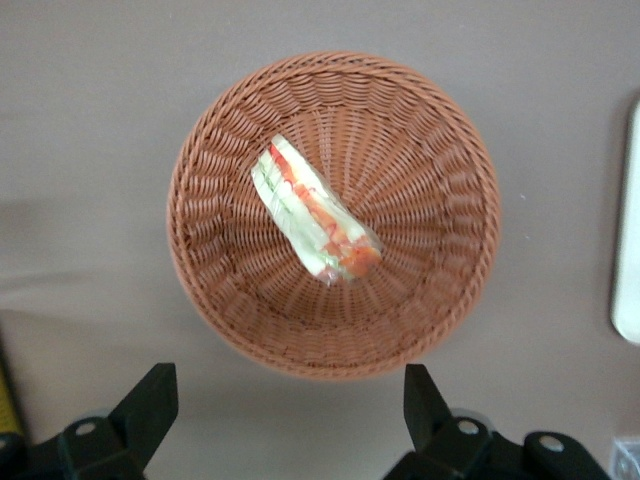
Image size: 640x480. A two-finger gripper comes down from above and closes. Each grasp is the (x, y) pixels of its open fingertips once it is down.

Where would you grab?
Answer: [[281, 255], [362, 198]]

